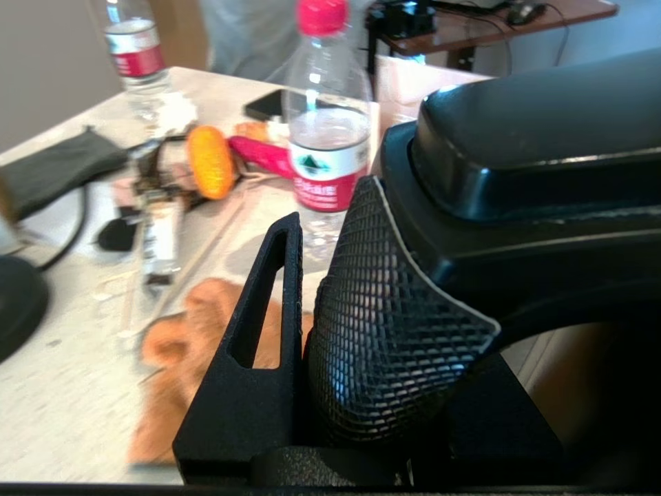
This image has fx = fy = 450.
What's the depth of the point at (114, 399) in this frame? -> Roughly 31 cm.
I need the actual distance from the point at (146, 120) to the point at (219, 282), not the on-screen one. -> Estimated: 42 cm.
What is the distance between the camera and the point at (219, 282)? -> Around 32 cm.
Tell me which of the point at (222, 67) and the point at (571, 48) is more distant from the lens. -> The point at (571, 48) is the farther one.
How much distance separates the camera from the point at (58, 450)? -> The point at (58, 450) sits about 28 cm away.
Is the camera closer to the point at (419, 404) than to the point at (146, 120)? -> yes
